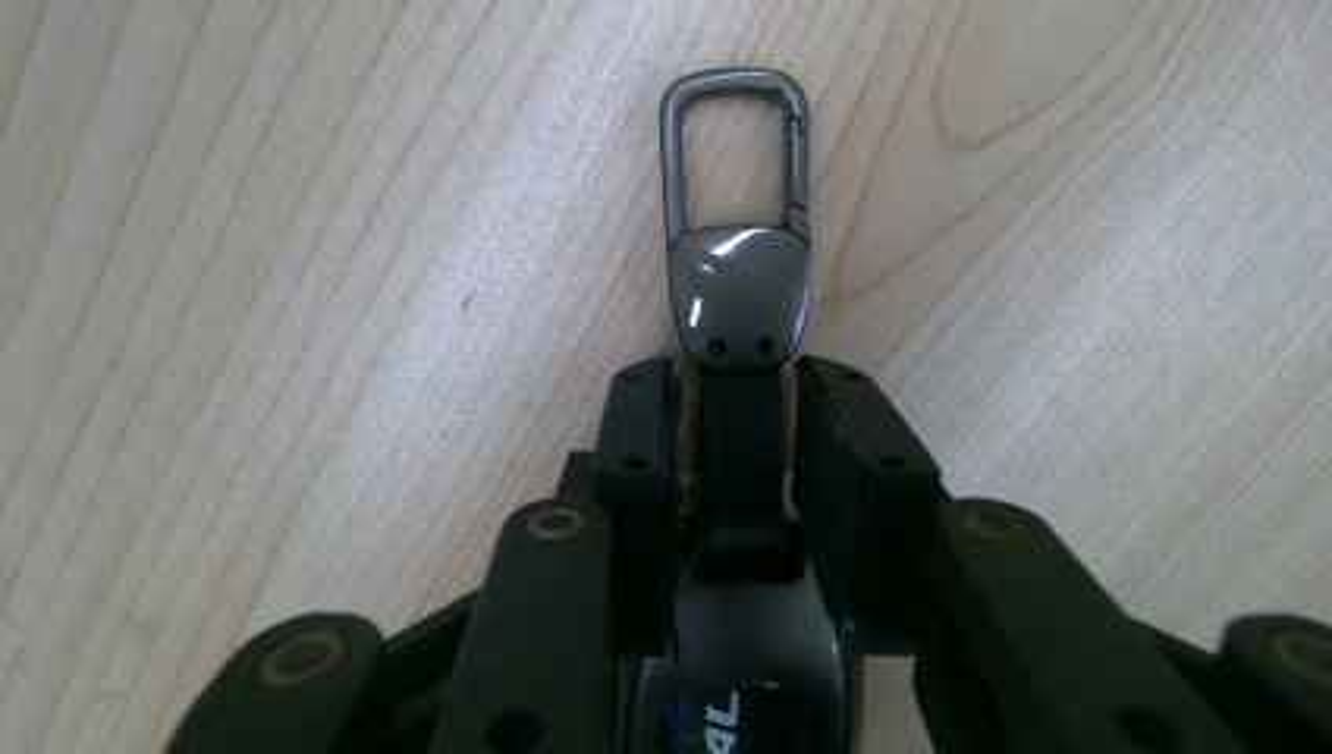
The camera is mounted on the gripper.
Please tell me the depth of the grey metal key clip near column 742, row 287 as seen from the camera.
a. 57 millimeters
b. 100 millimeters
b
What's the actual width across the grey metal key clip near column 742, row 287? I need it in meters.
0.020 meters.
